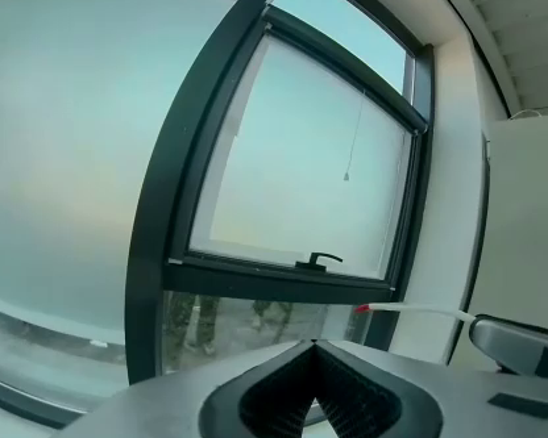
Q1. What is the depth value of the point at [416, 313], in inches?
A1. It's 25 in away.

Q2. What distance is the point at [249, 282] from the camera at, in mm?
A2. I'd say 556 mm.

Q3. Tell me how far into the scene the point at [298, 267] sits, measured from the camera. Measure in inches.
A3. 25 in or so.

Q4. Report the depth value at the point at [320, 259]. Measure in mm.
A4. It's roughly 689 mm from the lens.

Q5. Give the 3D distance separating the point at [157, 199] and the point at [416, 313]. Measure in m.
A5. Roughly 0.97 m in a straight line.

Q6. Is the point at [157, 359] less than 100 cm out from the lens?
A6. Yes.

